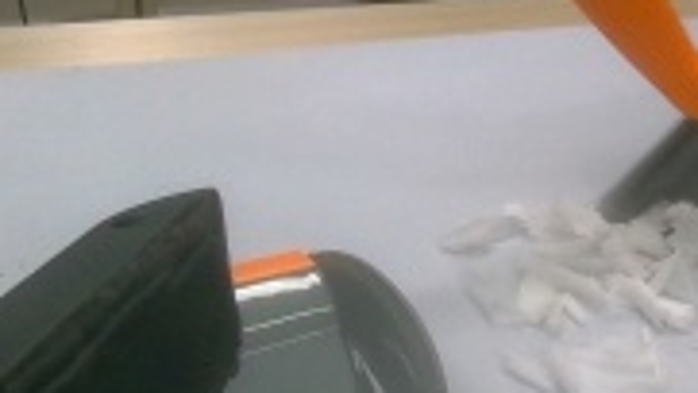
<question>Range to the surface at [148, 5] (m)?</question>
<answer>1.530 m.</answer>
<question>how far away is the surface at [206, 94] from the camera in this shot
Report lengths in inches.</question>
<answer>Looks like 15.1 in.</answer>
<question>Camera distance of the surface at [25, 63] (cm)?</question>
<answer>It's roughly 43.9 cm from the lens.</answer>
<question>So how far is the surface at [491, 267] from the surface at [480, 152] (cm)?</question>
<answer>Close to 8.2 cm.</answer>
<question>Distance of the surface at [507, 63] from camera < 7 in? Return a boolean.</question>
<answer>False</answer>
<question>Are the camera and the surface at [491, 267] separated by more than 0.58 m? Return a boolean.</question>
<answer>False</answer>
